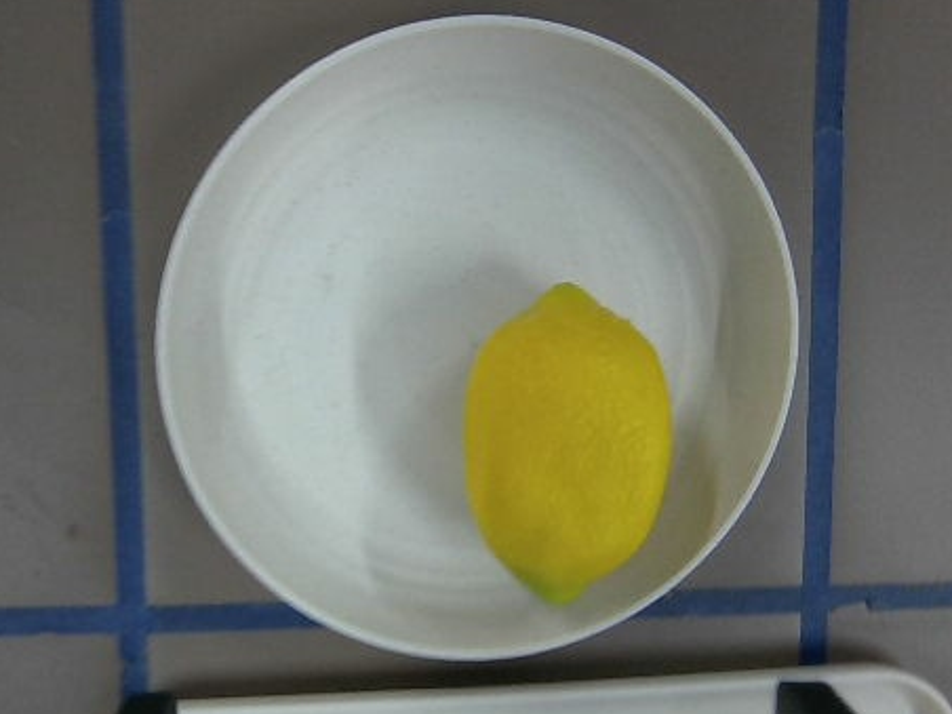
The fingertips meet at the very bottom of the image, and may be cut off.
What's the planar correction from the current tool axis to the lemon @ (569, 430)? No need to be exact. -> right 35 mm / up 25 mm
From the fingertips, how far forward (along the gripper axis) is the lemon @ (569, 430)? No need to be exact. -> 114 mm
By how much should the gripper move forward to bring its tips level with the bowl @ (462, 165)? No need to be exact. -> 167 mm
Estimate the vertical offset, in the end effector's frame, from the end-effector axis to the bowl @ (462, 165). No need to be exact. -> up 101 mm
